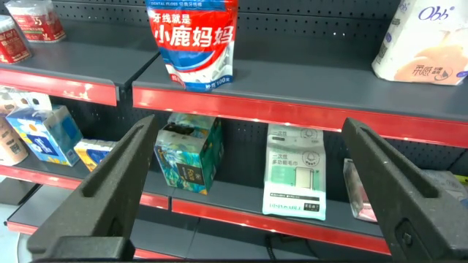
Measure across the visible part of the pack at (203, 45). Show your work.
Actual size ~ 13.4 cm
Edges: (158, 45), (233, 45)
Size in the image = 233 - 158 = 75 px
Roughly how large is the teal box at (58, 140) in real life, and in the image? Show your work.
Actual size ~ 24.6 cm
Edges: (32, 108), (75, 162)
Size in the image = sqrt((75 - 32)**2 + (162 - 108)**2) = 69 px
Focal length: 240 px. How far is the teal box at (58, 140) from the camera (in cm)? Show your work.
Distance = focal length * actual size / size in the image = 240 * 24.6 / 69 = 85.6 cm
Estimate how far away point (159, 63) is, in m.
0.536
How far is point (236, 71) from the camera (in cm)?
50.3
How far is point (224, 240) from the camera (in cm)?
109.3
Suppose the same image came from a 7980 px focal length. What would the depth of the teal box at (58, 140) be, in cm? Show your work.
Distance = focal length * actual size / size in the image = 7980 * 24.6 / 69 = 2845.0 cm
